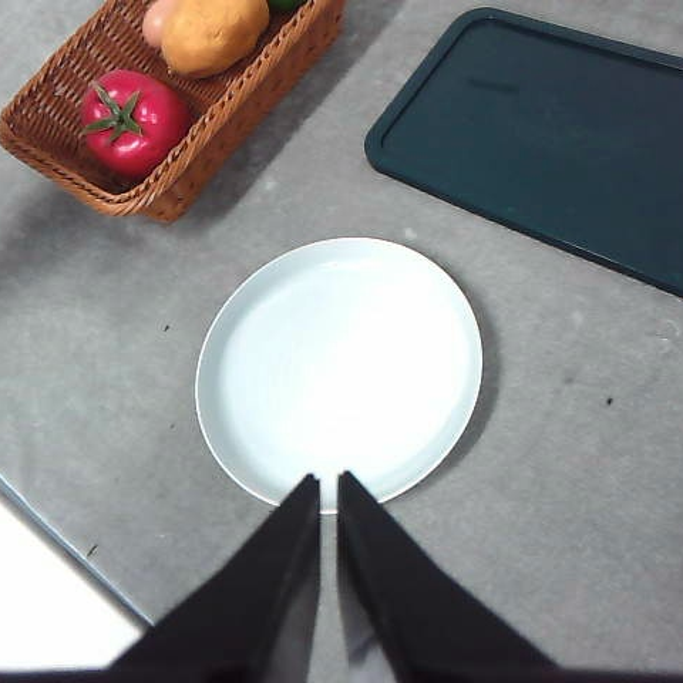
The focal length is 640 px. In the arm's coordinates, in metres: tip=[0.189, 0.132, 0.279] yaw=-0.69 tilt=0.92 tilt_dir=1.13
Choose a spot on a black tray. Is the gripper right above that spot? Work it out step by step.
Black tray: at (619, 152)
Where the gripper would land: (475, 626)
Gap right in the image ≈ 0.126 m
Gap up in the image ≈ 0.282 m
Image right, in the arm's axes = (cos(yaw), sin(yaw)) = (cos(-0.69), sin(-0.69)) = (0.771, -0.637)
Image up, in the arm's axes = (-sin(yaw), cos(yaw)) = (0.637, 0.771)
Move = gap right * image right + gap up * image up = 0.126 * (0.771, -0.637) + 0.282 * (0.637, 0.771) = (0.277, 0.137) m
New position = tip + move = (0.189, 0.132) + (0.277, 0.137) = (0.466, 0.269) m
Distance to move = sqrt(0.277^2 + 0.137^2) = 0.309 m
Lined up (within 0.02 m)? 0.309 >= 0.02, so no
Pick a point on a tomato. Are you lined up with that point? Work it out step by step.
Tomato: at (135, 117)
Where the gripper would land: (475, 626)
Gap right in the image ≈ -0.207 m
Gap up in the image ≈ 0.353 m
Image right, in the arm's axes = (cos(yaw), sin(yaw)) = (cos(-0.69), sin(-0.69)) = (0.771, -0.637)
Image up, in the arm's axes = (-sin(yaw), cos(yaw)) = (0.637, 0.771)
Move = gap right * image right + gap up * image up = -0.207 * (0.771, -0.637) + 0.353 * (0.637, 0.771) = (0.065, 0.404) m
New position = tip + move = (0.189, 0.132) + (0.065, 0.404) = (0.254, 0.536) m
Distance to move = sqrt(0.065^2 + 0.404^2) = 0.409 m
Lined up (within 0.02 m)? 0.409 >= 0.02, so no
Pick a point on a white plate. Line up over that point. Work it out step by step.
White plate: at (340, 362)
Where the gripper would land: (475, 626)
Gap right in the image ≈ -0.067 m
Gap up in the image ≈ 0.158 m
Image right, in the arm's axes = (cos(yaw), sin(yaw)) = (cos(-0.69), sin(-0.69)) = (0.771, -0.637)
Image up, in the arm's axes = (-sin(yaw), cos(yaw)) = (0.637, 0.771)
Move = gap right * image right + gap up * image up = -0.067 * (0.771, -0.637) + 0.158 * (0.637, 0.771) = (0.049, 0.164) m
New position = tip + move = (0.189, 0.132) + (0.049, 0.164) = (0.238, 0.296) m
Distance to move = sqrt(0.049^2 + 0.164^2) = 0.171 m
Lined up already (within 0.02 m)? 0.171 >= 0.02, so no
